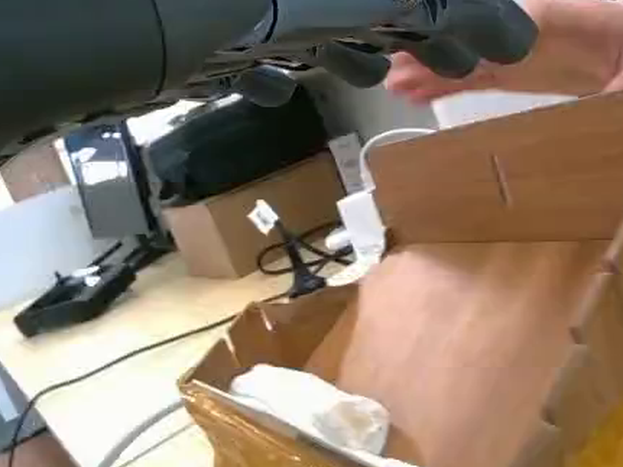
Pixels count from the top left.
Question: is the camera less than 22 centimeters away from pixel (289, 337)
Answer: no

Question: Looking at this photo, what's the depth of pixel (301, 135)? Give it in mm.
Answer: approx. 988 millimeters

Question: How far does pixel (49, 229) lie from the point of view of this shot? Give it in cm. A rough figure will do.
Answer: approx. 174 centimeters

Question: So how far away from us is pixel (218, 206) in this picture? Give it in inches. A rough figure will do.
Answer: approx. 37 inches

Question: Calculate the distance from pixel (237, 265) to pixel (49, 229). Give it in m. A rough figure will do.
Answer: approx. 0.99 meters

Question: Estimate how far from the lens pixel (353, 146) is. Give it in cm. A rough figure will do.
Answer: approx. 103 centimeters

